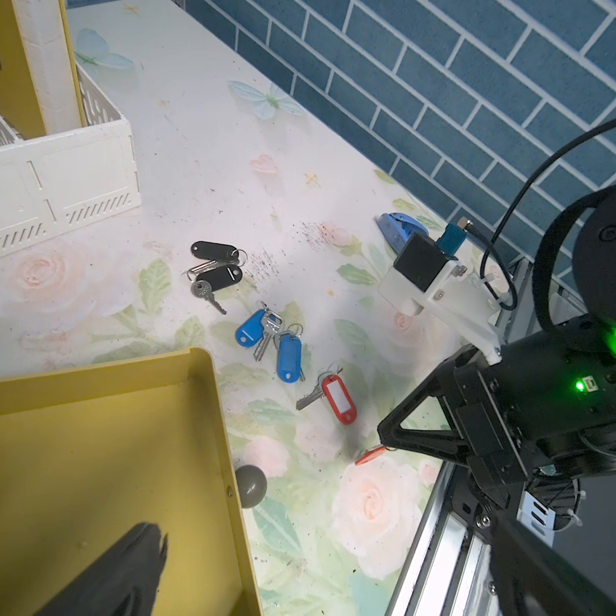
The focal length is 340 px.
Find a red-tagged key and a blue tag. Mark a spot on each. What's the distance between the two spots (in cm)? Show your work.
Red-tagged key: at (333, 388), depth: about 34.5 cm
Blue tag: at (289, 345), depth: about 34.5 cm
Difference across the image: about 6.0 cm
Depth difference = 34.5 - 34.5 = 0.0 cm
Total distance = sqrt(difference across the image^2 + depth difference^2) = sqrt(6.0^2 + 0.0^2) = 6.0 cm
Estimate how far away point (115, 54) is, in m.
0.456
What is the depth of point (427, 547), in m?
0.312
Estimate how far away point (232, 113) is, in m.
0.482
